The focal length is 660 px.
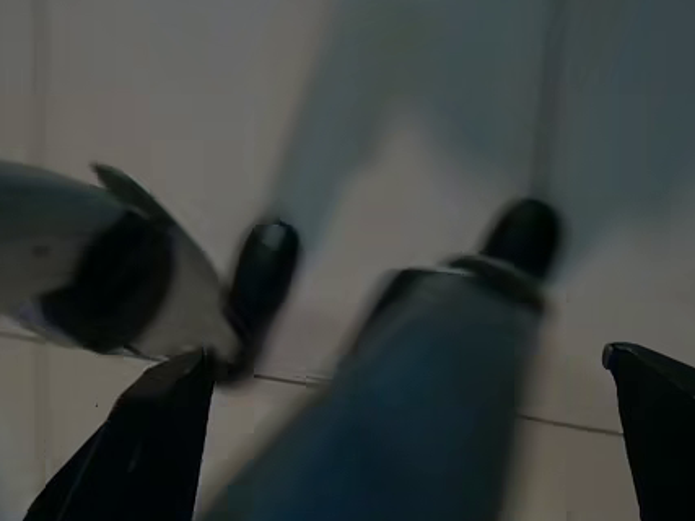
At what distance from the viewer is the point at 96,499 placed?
0.247 feet

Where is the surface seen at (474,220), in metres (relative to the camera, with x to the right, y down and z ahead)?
(0.116, -0.036, 0.599)

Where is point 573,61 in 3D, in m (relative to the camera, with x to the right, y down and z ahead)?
(0.199, -0.175, 0.576)

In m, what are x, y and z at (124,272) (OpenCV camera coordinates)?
(-0.108, 0.006, 0.321)

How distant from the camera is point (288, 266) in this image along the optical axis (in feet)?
1.819

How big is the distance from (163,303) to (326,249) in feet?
1.014

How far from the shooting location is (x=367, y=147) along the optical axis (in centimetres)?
63.1

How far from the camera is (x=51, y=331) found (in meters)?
0.325

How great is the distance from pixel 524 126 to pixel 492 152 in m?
0.036

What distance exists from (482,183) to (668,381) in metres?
0.518

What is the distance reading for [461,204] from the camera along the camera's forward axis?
603mm

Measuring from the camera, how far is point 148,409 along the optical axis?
0.292 ft

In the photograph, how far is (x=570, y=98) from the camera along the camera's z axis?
577 mm

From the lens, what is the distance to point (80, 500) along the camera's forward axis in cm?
7.6

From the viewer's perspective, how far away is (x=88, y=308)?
1.042 ft

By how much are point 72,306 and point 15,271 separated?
0.053m
